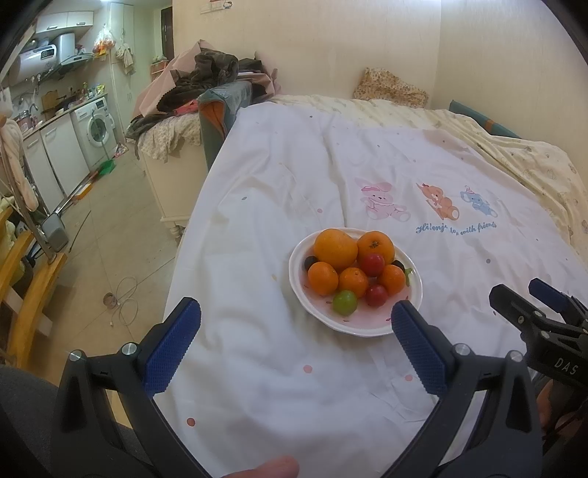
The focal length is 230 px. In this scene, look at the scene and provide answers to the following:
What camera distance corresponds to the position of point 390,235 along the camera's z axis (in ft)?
1.280

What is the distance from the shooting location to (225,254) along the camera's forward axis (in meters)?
0.319

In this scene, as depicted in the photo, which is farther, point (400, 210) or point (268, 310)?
point (400, 210)

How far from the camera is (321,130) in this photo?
68.3 centimetres

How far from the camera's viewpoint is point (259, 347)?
0.222 meters

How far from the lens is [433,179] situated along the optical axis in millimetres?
543

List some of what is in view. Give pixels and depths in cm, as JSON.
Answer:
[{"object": "green fruit", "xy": [345, 302], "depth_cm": 26.6}]

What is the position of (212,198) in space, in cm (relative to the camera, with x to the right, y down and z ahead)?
(-15.5, -7.1, 40.0)

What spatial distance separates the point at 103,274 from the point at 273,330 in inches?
45.17

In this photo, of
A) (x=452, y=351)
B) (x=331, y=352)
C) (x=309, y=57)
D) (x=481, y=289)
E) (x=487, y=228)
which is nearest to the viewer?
(x=452, y=351)

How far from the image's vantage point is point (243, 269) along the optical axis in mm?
295

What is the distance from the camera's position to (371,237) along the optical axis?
1.051 feet

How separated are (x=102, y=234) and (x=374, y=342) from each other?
155.2cm

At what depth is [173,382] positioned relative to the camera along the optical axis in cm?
19.5

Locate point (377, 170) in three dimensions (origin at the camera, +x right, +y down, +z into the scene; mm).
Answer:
(216, -173, 553)

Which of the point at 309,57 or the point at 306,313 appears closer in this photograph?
the point at 306,313

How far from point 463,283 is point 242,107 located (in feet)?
2.238

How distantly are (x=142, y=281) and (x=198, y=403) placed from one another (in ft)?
2.936
